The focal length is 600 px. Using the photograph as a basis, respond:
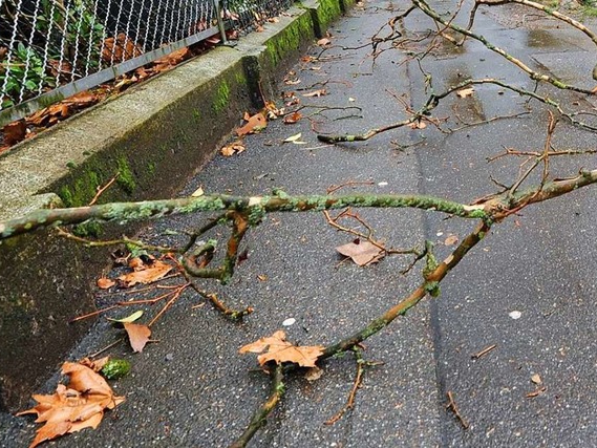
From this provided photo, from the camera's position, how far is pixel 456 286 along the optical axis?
205 cm

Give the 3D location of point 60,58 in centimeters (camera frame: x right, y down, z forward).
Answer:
(-112, -78, 283)

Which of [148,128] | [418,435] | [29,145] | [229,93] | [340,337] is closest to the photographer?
[418,435]

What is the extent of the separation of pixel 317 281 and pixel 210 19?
10.1 feet

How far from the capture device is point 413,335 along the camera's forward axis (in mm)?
1792

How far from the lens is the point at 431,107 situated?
3.46 meters

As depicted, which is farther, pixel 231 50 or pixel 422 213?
pixel 231 50

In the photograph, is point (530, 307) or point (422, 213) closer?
point (530, 307)

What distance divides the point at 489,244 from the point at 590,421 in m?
0.93

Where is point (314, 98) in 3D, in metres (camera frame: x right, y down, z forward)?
(0.12, -0.98, 4.68)

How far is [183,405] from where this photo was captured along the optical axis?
161 cm

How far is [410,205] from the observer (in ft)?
5.25

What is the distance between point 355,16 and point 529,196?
884cm

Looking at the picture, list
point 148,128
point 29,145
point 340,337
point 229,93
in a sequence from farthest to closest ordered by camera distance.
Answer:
point 229,93
point 148,128
point 29,145
point 340,337

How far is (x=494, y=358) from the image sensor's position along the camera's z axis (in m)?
1.69

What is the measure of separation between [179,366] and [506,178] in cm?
189

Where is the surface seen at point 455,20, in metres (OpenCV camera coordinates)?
(2.22, -2.87, 8.55)

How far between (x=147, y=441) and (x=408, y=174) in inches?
76.5

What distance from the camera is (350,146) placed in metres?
3.51

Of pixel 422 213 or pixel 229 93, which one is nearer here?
pixel 422 213

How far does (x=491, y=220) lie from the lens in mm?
1663

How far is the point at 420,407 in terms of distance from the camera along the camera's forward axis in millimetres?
1524

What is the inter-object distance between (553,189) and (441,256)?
0.54m
